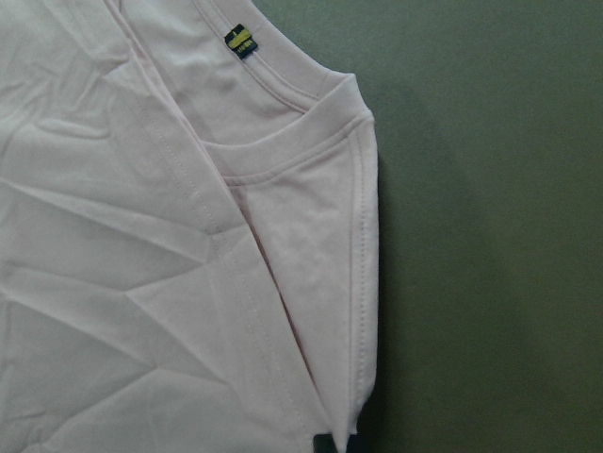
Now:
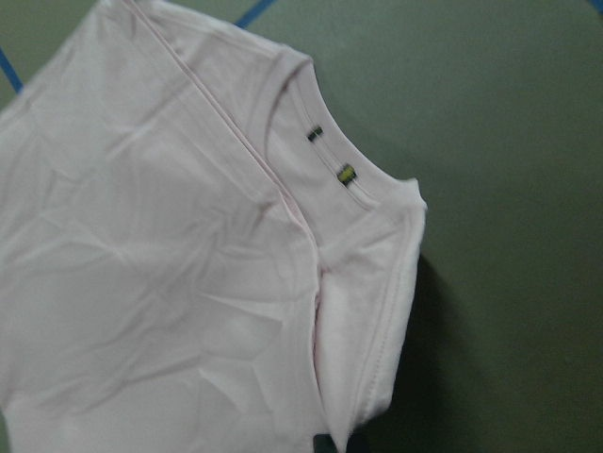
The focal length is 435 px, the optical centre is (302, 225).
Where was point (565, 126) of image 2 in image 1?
out of view
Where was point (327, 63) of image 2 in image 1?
out of view
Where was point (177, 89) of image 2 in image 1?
out of view
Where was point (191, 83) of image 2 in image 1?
out of view
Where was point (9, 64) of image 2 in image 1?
out of view
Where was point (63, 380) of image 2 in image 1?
out of view
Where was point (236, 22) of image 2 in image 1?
out of view
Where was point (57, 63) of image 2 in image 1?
out of view
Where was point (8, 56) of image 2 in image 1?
out of view
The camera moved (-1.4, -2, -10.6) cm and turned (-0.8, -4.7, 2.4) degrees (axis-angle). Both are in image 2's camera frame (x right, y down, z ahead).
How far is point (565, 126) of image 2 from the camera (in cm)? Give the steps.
Match in image 1: out of view, so can't triangulate
Depth by eye ~ 28.9 cm
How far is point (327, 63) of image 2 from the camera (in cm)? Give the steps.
Match in image 1: out of view, so can't triangulate
Depth by eye ~ 33.5 cm
